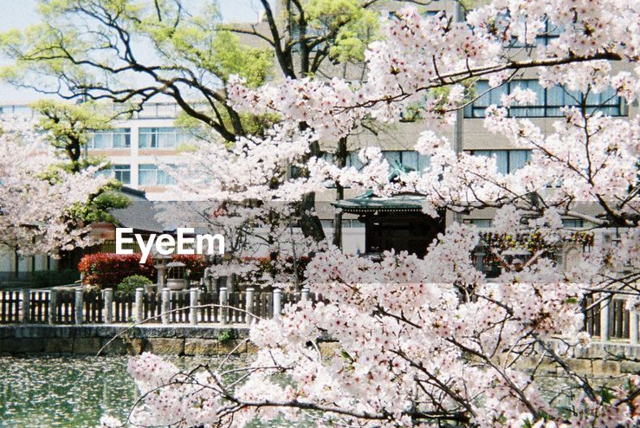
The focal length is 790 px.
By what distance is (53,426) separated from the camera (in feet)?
31.3

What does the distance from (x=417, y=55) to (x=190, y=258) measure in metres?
21.2

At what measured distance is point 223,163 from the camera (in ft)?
62.7

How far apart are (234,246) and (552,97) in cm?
1271

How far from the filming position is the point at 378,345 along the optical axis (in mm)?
2815

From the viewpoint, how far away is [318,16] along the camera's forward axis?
57.3ft

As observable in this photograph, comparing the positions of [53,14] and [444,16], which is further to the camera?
[53,14]

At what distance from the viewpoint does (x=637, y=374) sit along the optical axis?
3.23 meters

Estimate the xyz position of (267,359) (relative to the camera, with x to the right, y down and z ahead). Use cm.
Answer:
(-24, 66, 353)

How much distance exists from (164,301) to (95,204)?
10.9 metres

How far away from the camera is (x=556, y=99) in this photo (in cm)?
2636

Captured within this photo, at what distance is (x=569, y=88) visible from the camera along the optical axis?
4.68m

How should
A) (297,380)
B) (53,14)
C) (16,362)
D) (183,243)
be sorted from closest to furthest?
(297,380), (16,362), (53,14), (183,243)

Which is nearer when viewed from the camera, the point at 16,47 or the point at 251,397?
the point at 251,397

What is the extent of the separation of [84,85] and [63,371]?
22.6ft

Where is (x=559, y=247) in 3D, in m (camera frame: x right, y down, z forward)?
(1.18, 0.17, 4.02)

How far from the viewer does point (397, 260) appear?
3.01 m

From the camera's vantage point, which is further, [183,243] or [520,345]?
[183,243]

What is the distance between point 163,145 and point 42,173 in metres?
20.9

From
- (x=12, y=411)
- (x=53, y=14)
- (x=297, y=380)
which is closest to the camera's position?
(x=297, y=380)

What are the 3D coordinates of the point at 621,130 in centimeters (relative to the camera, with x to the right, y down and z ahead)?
(145, -40, 395)

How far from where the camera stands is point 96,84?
17.6 m

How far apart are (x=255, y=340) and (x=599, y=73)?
2069mm
